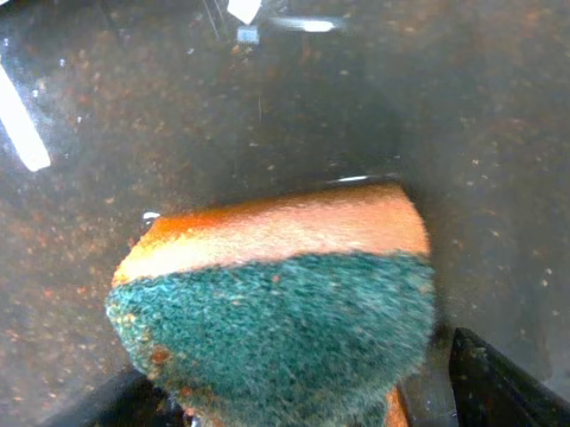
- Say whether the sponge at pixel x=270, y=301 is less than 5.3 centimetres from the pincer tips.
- Yep.
